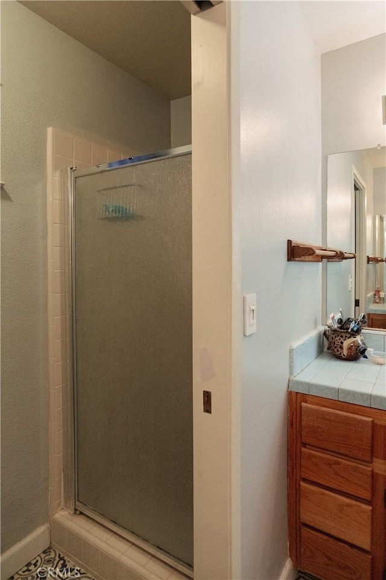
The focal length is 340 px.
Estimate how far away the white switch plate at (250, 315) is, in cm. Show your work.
Opposite edges: (250, 294), (250, 335)
True size: about 13.3 cm
Apparent size = 335 - 294 = 41 px
Distance = focal length * true size / apparent size = 340 * 13.3 / 41 = 110.3 cm
